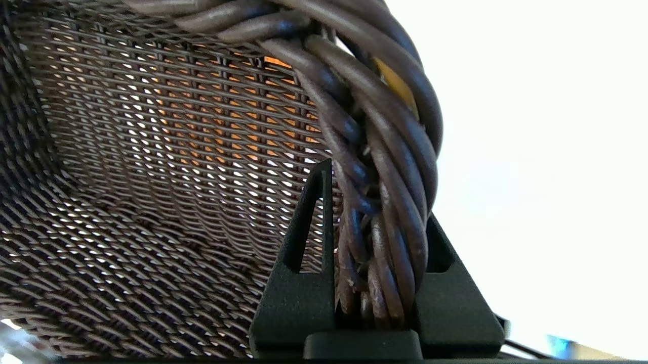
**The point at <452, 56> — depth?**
0.328 metres.

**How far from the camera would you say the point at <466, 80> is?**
0.325 metres.

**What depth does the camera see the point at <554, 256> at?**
0.304 metres.

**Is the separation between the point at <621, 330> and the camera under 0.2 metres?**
No.

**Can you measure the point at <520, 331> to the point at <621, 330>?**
0.079 metres.

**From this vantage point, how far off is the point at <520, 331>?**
0.332 metres.

